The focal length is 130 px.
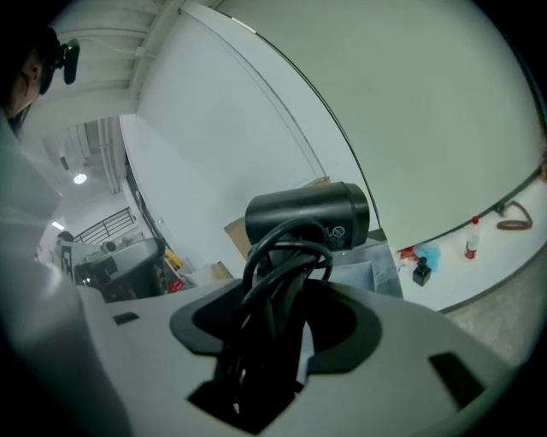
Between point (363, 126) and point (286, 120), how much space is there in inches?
11.38

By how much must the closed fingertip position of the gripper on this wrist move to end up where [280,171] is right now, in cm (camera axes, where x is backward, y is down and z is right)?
(-32.4, -20.7, 3.2)

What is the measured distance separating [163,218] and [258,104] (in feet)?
5.46

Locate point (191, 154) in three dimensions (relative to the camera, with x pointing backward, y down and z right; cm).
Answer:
(-59.8, -34.4, -44.9)

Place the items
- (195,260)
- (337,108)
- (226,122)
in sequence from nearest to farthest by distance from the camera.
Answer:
(337,108), (226,122), (195,260)

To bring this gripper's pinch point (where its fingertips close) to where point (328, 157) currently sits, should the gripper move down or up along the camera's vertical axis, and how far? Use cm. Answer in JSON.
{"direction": "up", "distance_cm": 21.5}

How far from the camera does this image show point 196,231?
3.109ft

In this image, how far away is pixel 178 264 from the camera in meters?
1.60

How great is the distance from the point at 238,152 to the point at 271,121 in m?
0.17

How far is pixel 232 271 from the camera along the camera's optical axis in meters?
0.95

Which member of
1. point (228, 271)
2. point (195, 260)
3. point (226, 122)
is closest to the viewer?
point (226, 122)

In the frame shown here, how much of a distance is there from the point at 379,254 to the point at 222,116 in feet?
2.29

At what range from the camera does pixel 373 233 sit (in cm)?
31.2

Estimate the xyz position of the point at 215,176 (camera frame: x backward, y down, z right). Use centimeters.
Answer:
(-58.1, -19.6, -28.1)

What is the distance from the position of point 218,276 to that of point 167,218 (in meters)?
0.91

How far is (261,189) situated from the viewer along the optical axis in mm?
498

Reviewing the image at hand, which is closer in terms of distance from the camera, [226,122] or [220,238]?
[226,122]

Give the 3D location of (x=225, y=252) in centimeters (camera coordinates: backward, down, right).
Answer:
(-85.3, 25.0, -33.8)

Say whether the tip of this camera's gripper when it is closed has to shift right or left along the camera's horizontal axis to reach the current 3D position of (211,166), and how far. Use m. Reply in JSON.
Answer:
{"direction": "left", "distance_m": 0.294}

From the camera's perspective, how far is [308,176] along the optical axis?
39.3 cm

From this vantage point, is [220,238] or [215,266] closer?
[220,238]

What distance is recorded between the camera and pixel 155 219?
5.047 ft

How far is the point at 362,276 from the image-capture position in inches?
10.39

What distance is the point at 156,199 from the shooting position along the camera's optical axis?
1194 millimetres

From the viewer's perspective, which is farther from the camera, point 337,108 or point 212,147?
point 212,147

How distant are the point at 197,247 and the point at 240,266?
525 millimetres

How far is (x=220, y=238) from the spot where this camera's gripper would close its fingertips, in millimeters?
780
